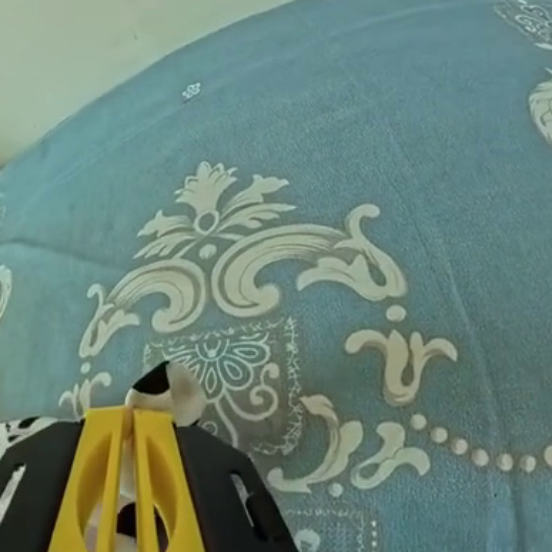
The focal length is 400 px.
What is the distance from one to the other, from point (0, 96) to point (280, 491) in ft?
2.479

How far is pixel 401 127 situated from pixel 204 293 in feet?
0.694

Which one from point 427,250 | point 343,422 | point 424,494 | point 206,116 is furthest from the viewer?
point 206,116

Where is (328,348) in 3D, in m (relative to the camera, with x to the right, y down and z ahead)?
(0.033, 0.043, 0.253)

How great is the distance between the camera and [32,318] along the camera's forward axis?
383 millimetres

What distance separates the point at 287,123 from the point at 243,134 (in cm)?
4.4

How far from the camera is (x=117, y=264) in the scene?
0.365m

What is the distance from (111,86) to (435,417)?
0.667m

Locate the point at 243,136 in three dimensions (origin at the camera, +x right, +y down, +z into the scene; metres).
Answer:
(-0.024, -0.135, 0.395)

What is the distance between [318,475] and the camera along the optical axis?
208 millimetres

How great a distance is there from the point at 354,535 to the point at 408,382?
0.088 metres

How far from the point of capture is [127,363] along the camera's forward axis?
300 millimetres

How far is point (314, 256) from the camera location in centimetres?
29.4

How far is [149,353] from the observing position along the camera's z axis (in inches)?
11.73

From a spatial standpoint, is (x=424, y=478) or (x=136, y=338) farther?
(x=136, y=338)

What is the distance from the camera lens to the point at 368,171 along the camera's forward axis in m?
0.319

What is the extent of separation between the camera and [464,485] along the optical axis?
18.4 cm

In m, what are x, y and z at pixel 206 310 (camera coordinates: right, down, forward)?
(-0.052, 0.025, 0.300)

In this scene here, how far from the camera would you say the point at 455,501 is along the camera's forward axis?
18.0 cm

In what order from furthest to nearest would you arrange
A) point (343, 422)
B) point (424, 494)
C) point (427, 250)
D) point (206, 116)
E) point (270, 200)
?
1. point (206, 116)
2. point (270, 200)
3. point (427, 250)
4. point (343, 422)
5. point (424, 494)

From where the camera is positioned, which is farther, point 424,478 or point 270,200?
point 270,200

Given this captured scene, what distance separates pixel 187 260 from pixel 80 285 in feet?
0.420

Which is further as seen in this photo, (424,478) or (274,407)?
(274,407)
